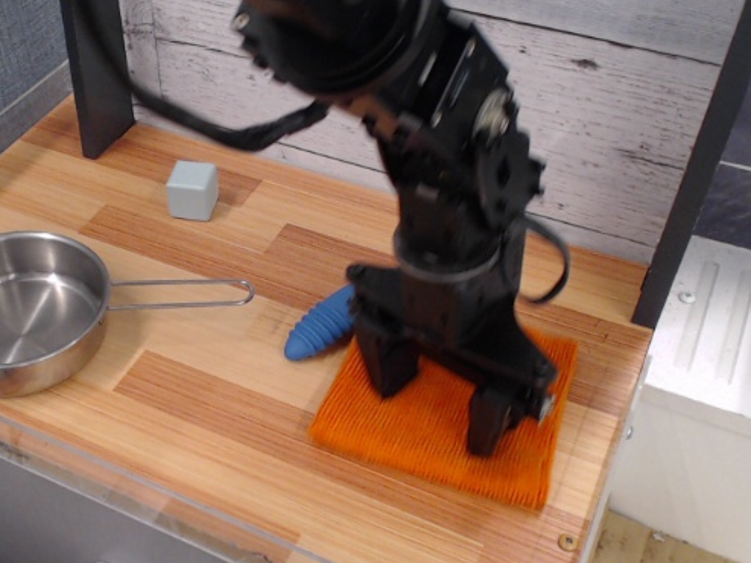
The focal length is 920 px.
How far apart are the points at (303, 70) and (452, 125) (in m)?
0.058
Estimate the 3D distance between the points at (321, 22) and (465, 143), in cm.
9.1
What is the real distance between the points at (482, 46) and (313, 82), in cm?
6.5
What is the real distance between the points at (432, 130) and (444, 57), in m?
0.021
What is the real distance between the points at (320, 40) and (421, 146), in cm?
6.8
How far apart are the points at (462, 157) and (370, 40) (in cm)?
8.1
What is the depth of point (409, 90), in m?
0.264
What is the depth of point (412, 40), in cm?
22.9
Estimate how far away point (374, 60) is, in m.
0.230
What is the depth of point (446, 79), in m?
0.267
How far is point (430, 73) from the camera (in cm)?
27.0
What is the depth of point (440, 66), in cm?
26.9
